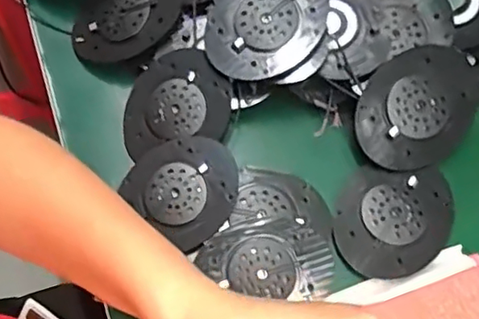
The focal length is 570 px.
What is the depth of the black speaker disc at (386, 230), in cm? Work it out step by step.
Edge pixels: (332, 222), (453, 222)
Actual span: about 7.7 cm
Span in the image = 453 - 332 = 121 px
Distance from the camera = focal length * actual span / span in the image = 570 * 7.7 / 121 = 36.3 cm
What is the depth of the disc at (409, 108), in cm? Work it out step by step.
Edge pixels: (356, 105), (478, 104)
Actual span: about 8.1 cm
Span in the image = sqrt((478 - 356)^2 + (105 - 104)^2) = 122 px
Distance from the camera = focal length * actual span / span in the image = 570 * 8.1 / 122 = 37.8 cm
